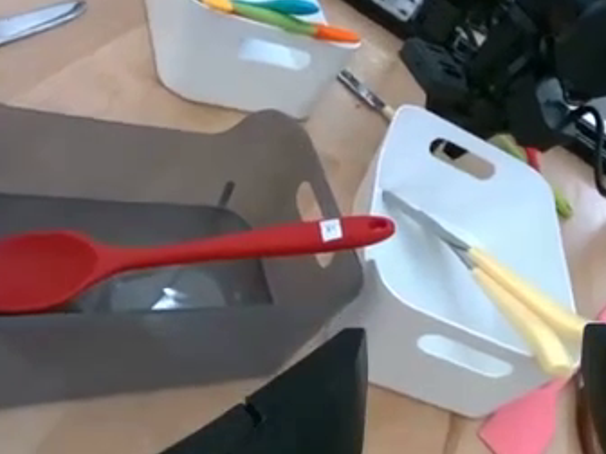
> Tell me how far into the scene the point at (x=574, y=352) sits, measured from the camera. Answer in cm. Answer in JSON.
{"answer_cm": 30.3}
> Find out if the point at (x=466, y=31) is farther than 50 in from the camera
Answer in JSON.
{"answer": false}
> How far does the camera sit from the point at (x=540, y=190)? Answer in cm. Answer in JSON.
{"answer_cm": 43.6}
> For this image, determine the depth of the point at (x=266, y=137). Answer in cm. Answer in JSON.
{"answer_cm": 36.1}
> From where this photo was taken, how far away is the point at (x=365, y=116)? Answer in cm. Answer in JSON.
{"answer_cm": 54.8}
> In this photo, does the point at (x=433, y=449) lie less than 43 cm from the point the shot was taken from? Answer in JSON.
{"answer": true}
